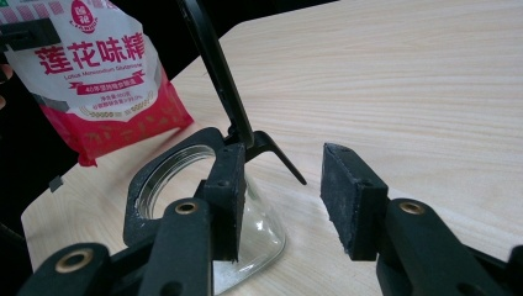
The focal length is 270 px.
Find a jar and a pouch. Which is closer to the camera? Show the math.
Jar: at (247, 241), depth ≈ 20.7 cm
Pouch: at (93, 74), depth ≈ 28.6 cm
Depths: 20.7 < 28.6
Closer to the camera: jar
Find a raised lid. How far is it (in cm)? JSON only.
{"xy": [215, 68], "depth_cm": 10.5}
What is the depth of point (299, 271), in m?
0.175
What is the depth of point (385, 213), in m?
0.071
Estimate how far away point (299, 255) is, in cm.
18.3
